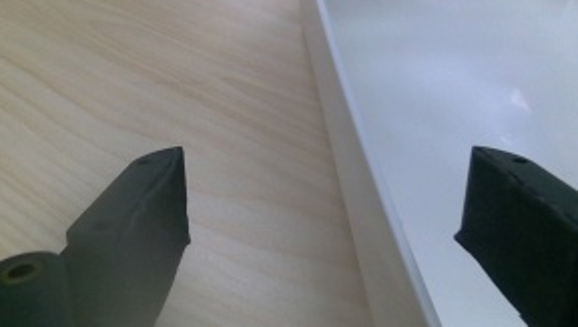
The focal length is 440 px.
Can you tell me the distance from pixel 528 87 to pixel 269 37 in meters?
0.153

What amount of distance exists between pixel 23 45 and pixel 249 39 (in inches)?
5.42

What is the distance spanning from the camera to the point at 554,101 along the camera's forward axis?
240mm

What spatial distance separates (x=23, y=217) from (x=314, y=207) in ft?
0.446

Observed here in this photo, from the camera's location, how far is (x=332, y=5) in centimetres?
28.2

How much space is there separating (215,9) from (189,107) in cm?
8.0

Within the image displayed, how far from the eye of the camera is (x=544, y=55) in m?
0.259

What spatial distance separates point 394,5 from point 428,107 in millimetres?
85

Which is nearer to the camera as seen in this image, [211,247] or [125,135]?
[211,247]

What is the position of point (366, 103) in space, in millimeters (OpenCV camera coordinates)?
(42, -33, 239)

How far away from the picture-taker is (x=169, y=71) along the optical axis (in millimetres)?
250

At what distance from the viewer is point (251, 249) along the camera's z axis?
19.6 centimetres

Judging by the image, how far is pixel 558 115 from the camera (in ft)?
0.772

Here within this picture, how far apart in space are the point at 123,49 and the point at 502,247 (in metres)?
0.238

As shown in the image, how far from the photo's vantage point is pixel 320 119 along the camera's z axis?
0.764 ft

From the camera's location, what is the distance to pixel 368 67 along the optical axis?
25.3 centimetres

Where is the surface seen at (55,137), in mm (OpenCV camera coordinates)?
(-122, -14, 226)

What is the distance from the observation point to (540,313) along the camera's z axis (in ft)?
0.257

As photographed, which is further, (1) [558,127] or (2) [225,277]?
(1) [558,127]

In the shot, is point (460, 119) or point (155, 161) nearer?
point (155, 161)

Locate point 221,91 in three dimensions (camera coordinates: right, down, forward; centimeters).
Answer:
(-3.8, -4.0, 24.2)

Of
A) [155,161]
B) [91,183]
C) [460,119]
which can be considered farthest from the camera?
[460,119]

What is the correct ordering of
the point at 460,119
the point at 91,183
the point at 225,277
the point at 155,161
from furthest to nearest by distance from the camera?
the point at 460,119, the point at 91,183, the point at 225,277, the point at 155,161
